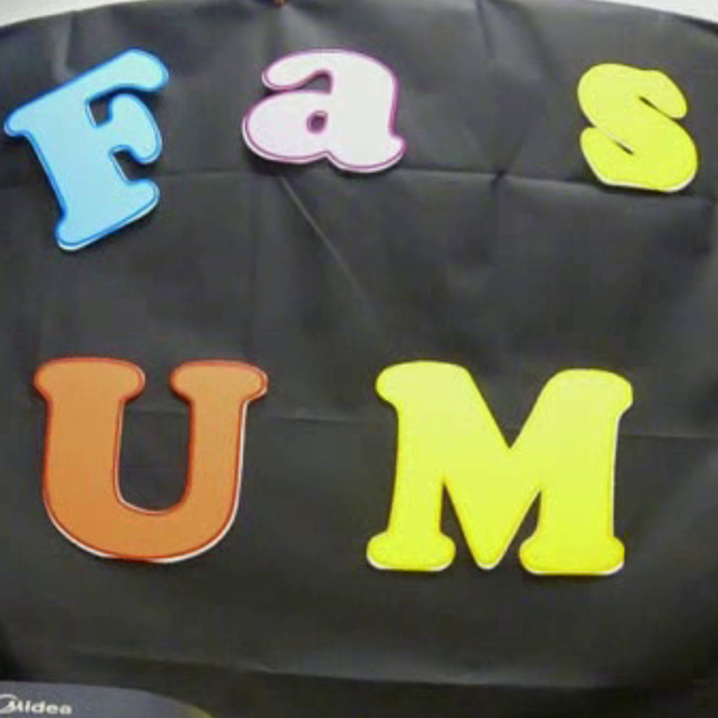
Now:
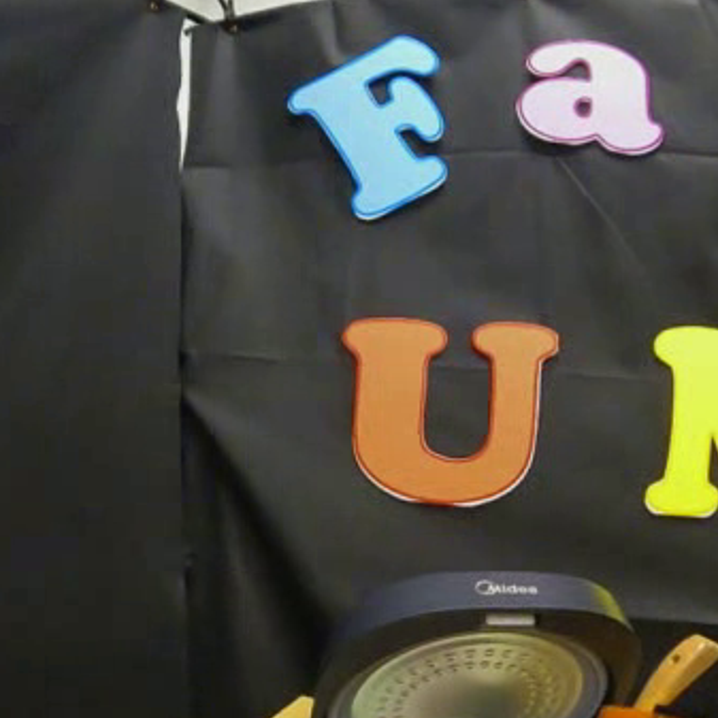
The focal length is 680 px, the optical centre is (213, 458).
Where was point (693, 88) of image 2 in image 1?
[449, 99]
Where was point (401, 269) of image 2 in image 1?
[102, 303]
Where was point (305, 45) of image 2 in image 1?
[36, 62]
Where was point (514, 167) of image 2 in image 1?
[233, 189]
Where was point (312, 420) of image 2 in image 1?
[3, 469]
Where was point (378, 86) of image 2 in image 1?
[98, 104]
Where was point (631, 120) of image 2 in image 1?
[369, 135]
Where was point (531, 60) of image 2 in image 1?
[268, 73]
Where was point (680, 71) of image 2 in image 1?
[437, 81]
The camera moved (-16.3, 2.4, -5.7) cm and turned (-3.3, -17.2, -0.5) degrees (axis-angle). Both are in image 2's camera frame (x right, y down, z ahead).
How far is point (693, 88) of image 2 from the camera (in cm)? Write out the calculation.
In image 1: (449, 99)
Lens distortion: too large to triangulate
Estimated depth: about 66.7 cm
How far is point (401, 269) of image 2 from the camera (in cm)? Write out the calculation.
In image 1: (102, 303)
Lens distortion: too large to triangulate
Estimated depth: about 93.7 cm
